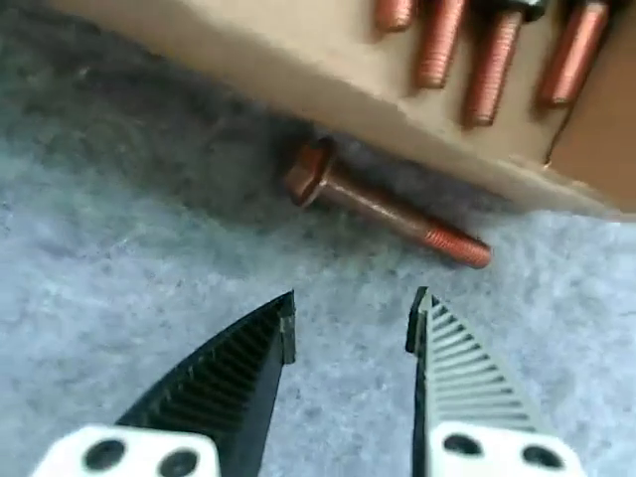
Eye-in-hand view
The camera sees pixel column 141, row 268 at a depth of 12 cm.
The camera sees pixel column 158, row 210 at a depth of 12 cm.
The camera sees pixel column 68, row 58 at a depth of 10 cm.
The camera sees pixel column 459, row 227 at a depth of 14 cm.
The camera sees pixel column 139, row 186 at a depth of 12 cm.
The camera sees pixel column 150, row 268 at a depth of 12 cm.
